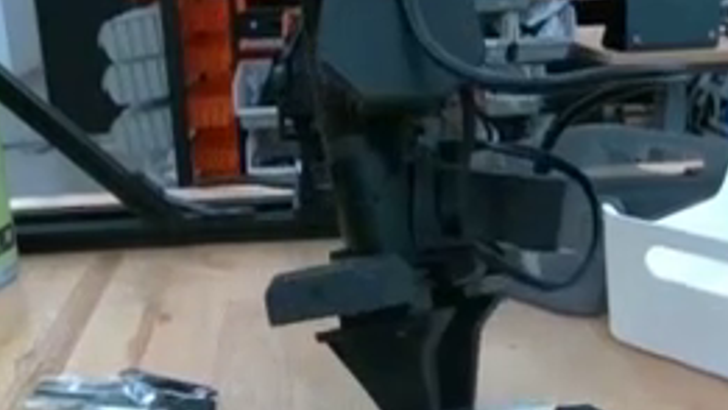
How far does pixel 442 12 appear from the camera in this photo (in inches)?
13.94

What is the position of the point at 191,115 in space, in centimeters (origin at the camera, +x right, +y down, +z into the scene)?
(-53.5, -27.2, 278.1)

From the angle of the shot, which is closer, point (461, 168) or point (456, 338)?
point (461, 168)

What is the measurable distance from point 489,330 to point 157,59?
2401 mm

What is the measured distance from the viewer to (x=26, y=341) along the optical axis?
57.3 cm

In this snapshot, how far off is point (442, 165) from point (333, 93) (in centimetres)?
5.8

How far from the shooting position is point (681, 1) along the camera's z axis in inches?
93.70

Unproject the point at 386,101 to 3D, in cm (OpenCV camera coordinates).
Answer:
(0.8, -3.9, 35.1)

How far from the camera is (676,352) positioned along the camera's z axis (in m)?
0.518

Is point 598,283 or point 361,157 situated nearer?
point 361,157

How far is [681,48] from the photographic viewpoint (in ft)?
7.922

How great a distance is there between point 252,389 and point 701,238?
0.834 ft

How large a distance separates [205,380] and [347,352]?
13.6cm

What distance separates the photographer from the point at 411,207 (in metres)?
0.393

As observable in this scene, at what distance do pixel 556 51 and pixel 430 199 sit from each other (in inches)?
83.92

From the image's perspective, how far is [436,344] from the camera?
405 mm

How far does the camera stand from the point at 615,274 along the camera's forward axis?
53.5 cm

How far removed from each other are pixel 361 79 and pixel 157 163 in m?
2.633

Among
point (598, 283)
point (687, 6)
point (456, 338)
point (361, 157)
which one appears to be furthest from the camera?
point (687, 6)

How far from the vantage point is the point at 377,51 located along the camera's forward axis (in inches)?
13.80

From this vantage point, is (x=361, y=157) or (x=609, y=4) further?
(x=609, y=4)

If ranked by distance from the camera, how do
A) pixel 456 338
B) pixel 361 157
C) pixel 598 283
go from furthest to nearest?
pixel 598 283 > pixel 456 338 > pixel 361 157

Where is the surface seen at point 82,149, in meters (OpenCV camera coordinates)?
(-0.236, -0.047, 0.744)
